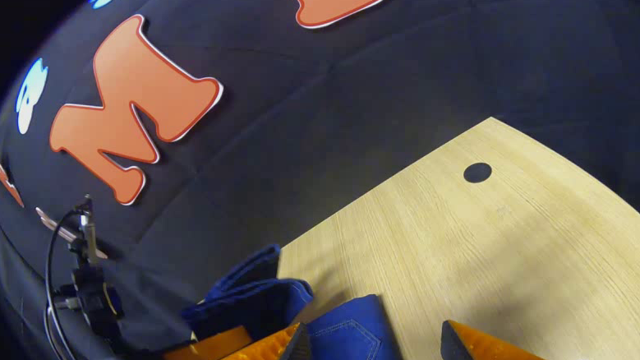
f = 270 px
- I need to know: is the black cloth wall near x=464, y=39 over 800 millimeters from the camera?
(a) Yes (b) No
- b
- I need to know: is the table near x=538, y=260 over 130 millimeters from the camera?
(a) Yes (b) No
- a
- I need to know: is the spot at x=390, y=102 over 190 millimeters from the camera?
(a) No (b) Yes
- b
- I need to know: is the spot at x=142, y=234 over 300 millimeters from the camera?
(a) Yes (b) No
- a
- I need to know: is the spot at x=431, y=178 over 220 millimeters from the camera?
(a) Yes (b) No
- a
